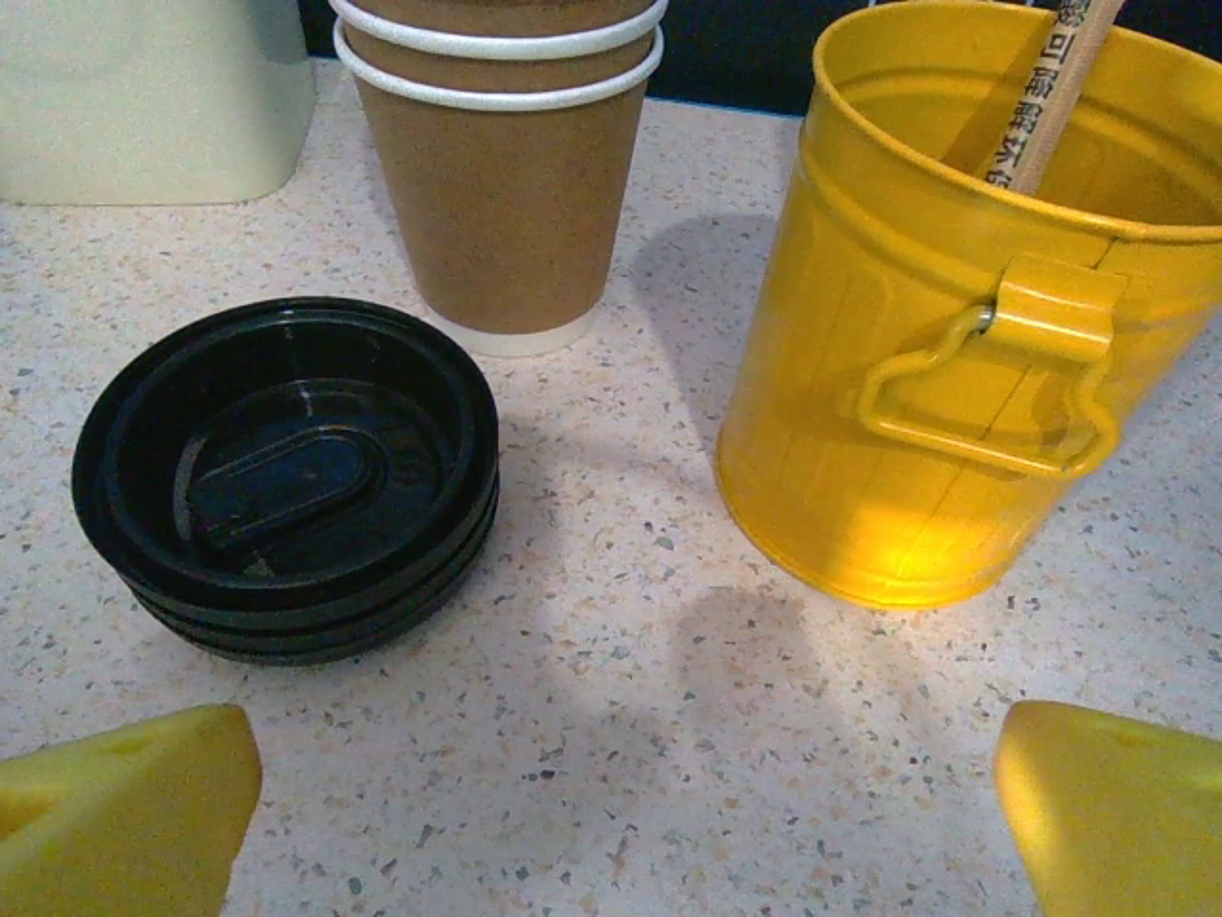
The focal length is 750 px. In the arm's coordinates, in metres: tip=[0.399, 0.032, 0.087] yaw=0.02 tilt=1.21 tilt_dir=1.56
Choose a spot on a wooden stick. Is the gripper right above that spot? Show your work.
Wooden stick: at (1060, 79)
Spot straight below the gripper: (593, 896)
Error right in the picture ≈ 0.095 m
Error up in the picture ≈ 0.135 m
Picture right, in the arm's axes = (cos(yaw), sin(yaw)) = (cos(0.02), sin(0.02)) = (1.000, 0.020)
Picture up, in the arm's axes = (-sin(yaw), cos(yaw)) = (-0.020, 1.000)
Move = error right × picture right + error up × picture up = 0.095 × (1.000, 0.020) + 0.135 × (-0.020, 1.000) = (0.092, 0.137) m
Target = tip + move = (0.399, 0.032) + (0.092, 0.137) = (0.491, 0.169) m
Distance to move = √(0.092² + 0.137²) = 0.165 m
Lined up (within 0.02 m)? 0.165 ≥ 0.02, so no
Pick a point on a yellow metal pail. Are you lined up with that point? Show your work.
Yellow metal pail: at (955, 363)
Spot straight below the gripper: (593, 896)
Error right in the picture ≈ 0.058 m
Error up in the picture ≈ 0.066 m
Picture right, in the arm's axes = (cos(yaw), sin(yaw)) = (cos(0.02), sin(0.02)) = (1.000, 0.020)
Picture up, in the arm's axes = (-sin(yaw), cos(yaw)) = (-0.020, 1.000)
Move = error right × picture right + error up × picture up = 0.058 × (1.000, 0.020) + 0.066 × (-0.020, 1.000) = (0.057, 0.067) m
Target = tip + move = (0.399, 0.032) + (0.057, 0.067) = (0.456, 0.099) m
Distance to move = √(0.057² + 0.067²) = 0.088 m
Lined up (within 0.02 m)? 0.088 ≥ 0.02, so no
